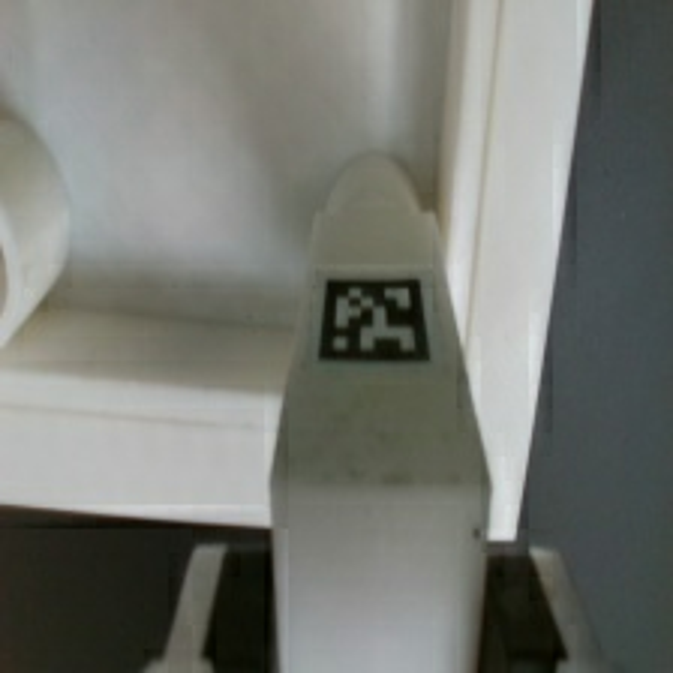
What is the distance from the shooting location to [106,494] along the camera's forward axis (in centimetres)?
15.3

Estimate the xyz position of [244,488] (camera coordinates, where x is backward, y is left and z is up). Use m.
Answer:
(-0.151, 0.031, -0.028)

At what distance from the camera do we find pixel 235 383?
147mm

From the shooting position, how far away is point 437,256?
0.312 ft

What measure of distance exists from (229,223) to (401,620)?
107 millimetres

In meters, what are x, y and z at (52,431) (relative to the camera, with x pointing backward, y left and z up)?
(-0.149, 0.090, -0.018)

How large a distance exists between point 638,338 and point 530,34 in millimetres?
86

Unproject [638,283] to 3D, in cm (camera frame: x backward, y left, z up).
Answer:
(-15.8, -9.8, 0.9)

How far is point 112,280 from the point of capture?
0.160 m

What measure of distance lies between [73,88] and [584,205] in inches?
6.31

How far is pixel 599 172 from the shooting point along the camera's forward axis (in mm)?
149

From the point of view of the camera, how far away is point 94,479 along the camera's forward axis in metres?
0.152

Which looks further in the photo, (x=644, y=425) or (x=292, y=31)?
(x=644, y=425)

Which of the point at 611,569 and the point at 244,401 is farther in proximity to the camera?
the point at 611,569

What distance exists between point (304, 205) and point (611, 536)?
136 mm

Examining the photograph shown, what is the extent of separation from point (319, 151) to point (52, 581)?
0.495 ft

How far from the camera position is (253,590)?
0.077 meters

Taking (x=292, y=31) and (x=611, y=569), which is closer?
(x=292, y=31)

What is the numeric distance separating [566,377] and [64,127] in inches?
6.76

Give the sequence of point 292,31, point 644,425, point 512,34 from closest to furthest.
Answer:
point 512,34 < point 292,31 < point 644,425

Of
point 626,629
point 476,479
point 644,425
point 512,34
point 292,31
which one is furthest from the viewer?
point 626,629

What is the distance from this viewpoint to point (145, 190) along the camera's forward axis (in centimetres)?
15.3

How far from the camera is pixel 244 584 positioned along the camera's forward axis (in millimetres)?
77
